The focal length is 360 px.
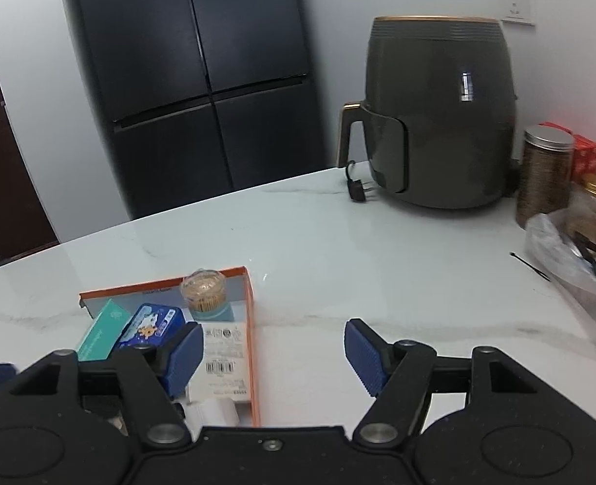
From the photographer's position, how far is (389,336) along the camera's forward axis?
352mm

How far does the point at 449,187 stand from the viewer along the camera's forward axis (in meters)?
0.489

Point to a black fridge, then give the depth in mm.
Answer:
(191,45), 1130 mm

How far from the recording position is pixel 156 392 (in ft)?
0.225

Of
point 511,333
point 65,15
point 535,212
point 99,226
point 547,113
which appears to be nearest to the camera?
point 511,333

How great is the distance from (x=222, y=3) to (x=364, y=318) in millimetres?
1220

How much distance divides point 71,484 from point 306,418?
279 millimetres

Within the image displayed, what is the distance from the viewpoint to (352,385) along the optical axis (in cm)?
31.1

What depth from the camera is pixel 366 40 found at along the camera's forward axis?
3.103 feet

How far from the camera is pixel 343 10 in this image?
985 millimetres

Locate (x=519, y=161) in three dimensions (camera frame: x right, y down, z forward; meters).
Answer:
(0.360, -0.128, 0.501)

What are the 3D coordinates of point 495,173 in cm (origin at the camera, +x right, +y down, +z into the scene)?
(29.5, -10.0, 47.9)

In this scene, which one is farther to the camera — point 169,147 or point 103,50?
point 169,147

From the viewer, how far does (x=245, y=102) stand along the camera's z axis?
4.236 ft

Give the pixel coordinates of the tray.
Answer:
(252, 338)

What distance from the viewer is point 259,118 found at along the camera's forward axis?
1.342 meters

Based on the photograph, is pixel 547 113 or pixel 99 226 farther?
pixel 99 226

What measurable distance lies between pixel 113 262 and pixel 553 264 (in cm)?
63.2

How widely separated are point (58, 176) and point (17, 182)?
1.079 m
